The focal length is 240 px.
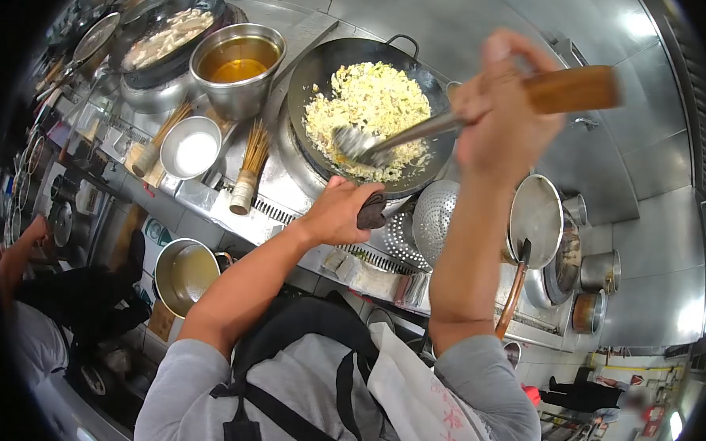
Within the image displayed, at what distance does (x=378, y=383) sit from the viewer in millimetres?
182

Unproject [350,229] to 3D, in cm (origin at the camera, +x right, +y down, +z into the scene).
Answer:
(-0.5, 1.4, 40.1)

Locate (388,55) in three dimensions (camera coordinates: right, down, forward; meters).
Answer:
(0.096, -0.490, 0.598)

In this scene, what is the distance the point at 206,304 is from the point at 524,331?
109.0 centimetres

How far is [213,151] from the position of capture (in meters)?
0.530

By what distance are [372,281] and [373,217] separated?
275mm

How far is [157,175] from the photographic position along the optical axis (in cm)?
50.7

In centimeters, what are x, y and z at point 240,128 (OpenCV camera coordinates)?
(-35.6, -28.9, 67.1)

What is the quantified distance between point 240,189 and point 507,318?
760 millimetres

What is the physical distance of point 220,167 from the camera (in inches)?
24.75

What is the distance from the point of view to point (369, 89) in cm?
62.0

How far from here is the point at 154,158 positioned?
0.484 m

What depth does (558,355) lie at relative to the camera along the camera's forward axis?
1.737 m

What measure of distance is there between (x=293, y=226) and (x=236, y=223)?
258mm

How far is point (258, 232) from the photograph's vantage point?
57.5 cm

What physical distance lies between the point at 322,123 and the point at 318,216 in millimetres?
278

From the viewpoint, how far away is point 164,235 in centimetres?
115.3
